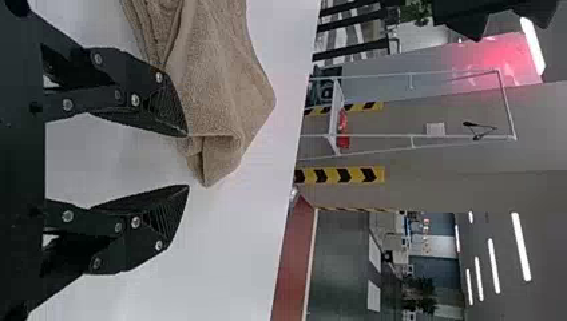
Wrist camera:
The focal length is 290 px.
| the point at (376, 249) depth value (meters) | 7.23 |
| the point at (359, 113) camera distance (meters) | 2.46 |
| line length the point at (440, 64) to the point at (436, 268) (meters) | 11.84 |
| depth of the point at (436, 268) (meters) | 11.86 |
